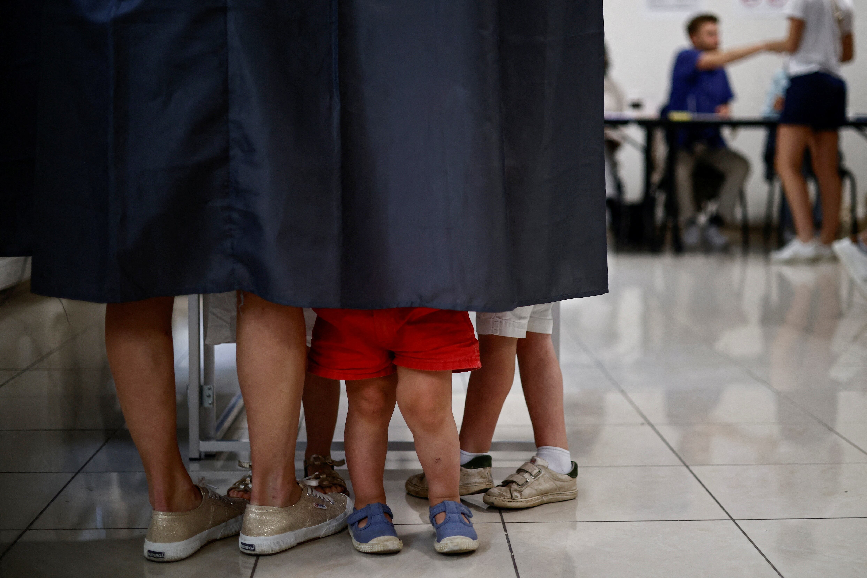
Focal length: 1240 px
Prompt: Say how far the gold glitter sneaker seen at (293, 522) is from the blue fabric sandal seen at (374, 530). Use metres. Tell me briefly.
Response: About 0.16 meters, straight-line.

